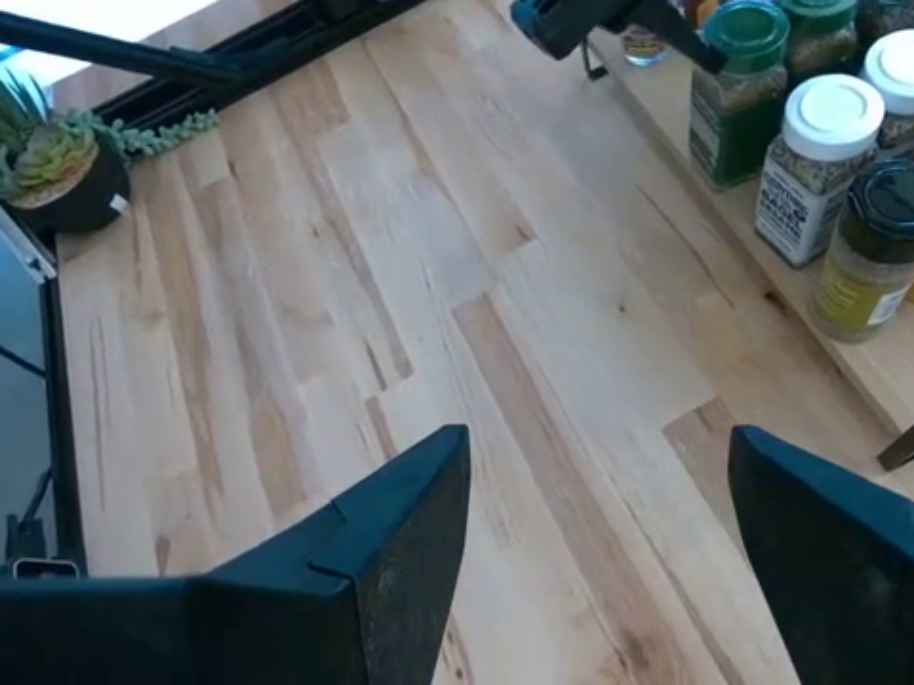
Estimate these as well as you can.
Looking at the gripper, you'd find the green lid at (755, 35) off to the right in this shot.
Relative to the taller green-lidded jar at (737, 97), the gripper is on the left.
